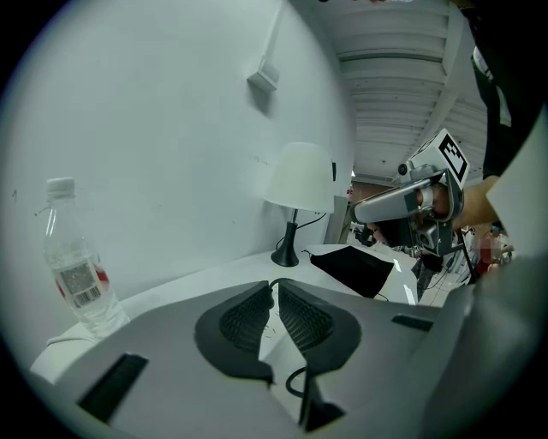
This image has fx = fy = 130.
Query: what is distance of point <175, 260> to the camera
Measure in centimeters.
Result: 24.4
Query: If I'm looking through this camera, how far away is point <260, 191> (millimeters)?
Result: 409
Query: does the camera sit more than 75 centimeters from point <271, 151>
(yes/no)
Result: No.
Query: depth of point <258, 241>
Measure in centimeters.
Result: 45.2
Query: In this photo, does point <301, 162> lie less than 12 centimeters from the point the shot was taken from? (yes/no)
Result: No.
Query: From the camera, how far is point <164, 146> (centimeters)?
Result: 18.1
